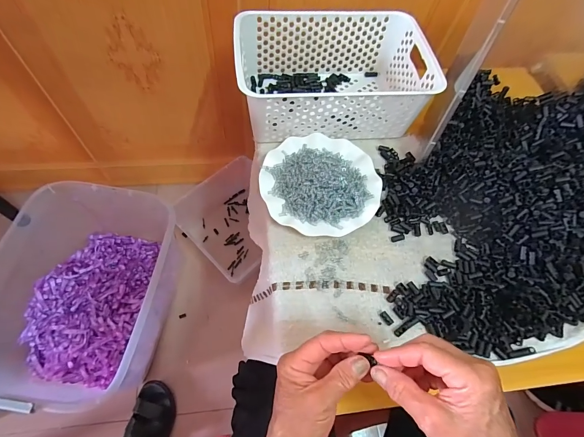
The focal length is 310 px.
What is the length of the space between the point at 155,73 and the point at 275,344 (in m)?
0.632

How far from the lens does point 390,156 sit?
535mm

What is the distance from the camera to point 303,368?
29.8 cm

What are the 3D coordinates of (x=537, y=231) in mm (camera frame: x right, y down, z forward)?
(337, 19, 441)

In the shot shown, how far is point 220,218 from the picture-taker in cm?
100.3

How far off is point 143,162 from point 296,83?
577mm

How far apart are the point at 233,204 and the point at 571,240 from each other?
0.825m

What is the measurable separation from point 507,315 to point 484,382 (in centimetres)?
22.4

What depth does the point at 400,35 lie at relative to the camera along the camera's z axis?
56.5 centimetres

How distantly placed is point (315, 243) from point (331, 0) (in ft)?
1.574

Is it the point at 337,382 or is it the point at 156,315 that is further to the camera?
the point at 156,315

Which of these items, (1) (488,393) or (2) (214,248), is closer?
(1) (488,393)

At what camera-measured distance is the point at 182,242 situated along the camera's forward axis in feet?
2.950

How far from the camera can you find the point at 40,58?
60.7cm

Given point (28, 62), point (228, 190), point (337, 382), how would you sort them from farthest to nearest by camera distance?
point (228, 190) → point (28, 62) → point (337, 382)

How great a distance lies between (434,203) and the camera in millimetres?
486

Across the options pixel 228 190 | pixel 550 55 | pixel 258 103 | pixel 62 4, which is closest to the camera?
pixel 258 103

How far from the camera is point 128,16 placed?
578 mm

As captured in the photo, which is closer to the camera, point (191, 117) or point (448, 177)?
point (448, 177)

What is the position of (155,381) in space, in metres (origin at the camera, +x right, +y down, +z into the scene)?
(-0.351, 0.417, 0.768)

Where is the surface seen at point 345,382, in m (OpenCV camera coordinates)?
(0.050, 0.154, 0.290)

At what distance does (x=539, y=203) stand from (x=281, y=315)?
0.390m

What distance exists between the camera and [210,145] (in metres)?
0.915
